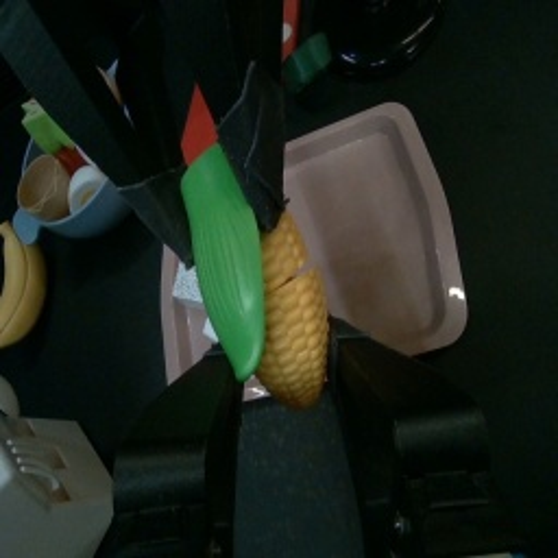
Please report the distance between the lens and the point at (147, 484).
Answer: 69mm
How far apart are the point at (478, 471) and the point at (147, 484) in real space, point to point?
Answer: 70mm
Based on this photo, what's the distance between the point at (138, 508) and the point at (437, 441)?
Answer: 63mm
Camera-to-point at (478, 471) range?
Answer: 72mm
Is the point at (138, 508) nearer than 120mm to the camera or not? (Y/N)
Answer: Y
